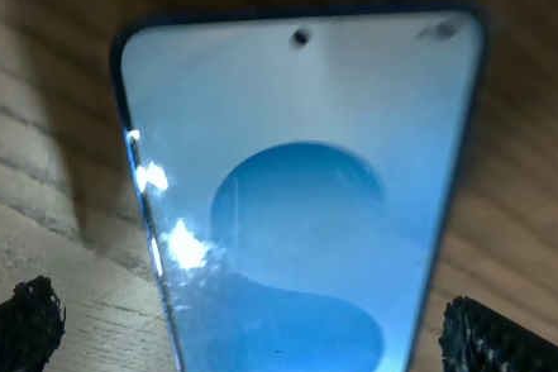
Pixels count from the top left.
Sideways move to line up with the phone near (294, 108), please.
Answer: 1.0 centimeters right
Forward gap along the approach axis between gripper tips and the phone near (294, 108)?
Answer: 1.7 centimeters
